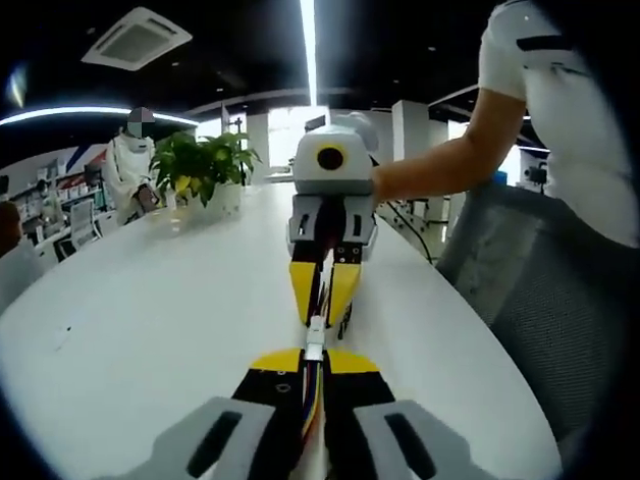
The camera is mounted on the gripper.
**Question:** Let me know whether point x=235, y=103 is farther from the camera than 8.4 m.
**Answer:** Nope

**Question:** Point x=172, y=112 nearer to the lens than the potted plant at x=207, y=164?
**Answer:** Nope

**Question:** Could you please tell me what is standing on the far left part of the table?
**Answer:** A leafy green potted plant

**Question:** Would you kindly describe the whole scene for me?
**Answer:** Two grippers with yellow tips face each other over a white table, with a small white connector and coloured wires between them. A person in a white top on the right reaches out to the far gripper, next to a dark mesh chair. Behind them is an office with a potted plant on the table, another person in white, and bright strip lights on a dark ceiling.

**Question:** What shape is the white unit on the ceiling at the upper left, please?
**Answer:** Roughly square

